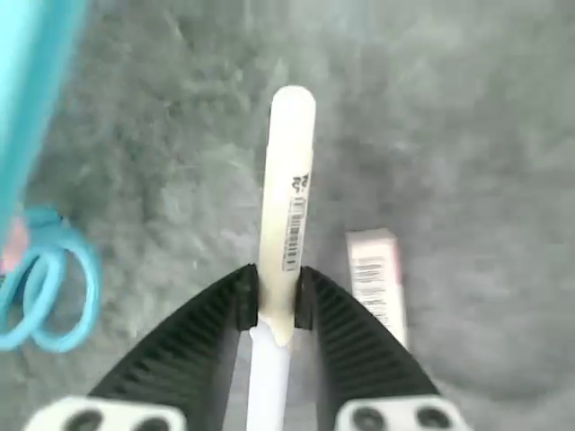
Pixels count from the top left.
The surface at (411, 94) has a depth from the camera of 14.3 cm.
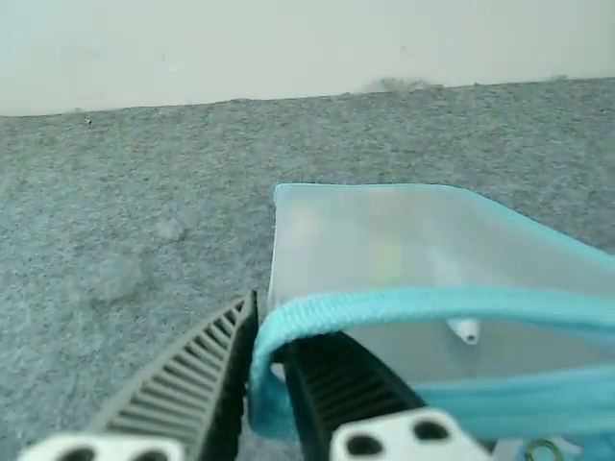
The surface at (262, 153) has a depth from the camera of 36.8 cm.
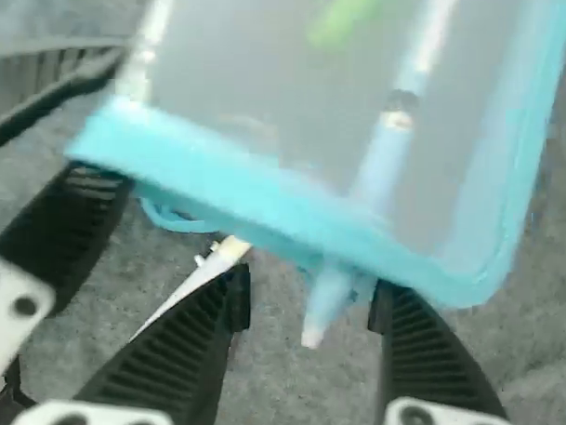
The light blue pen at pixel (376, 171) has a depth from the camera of 12.8 cm.
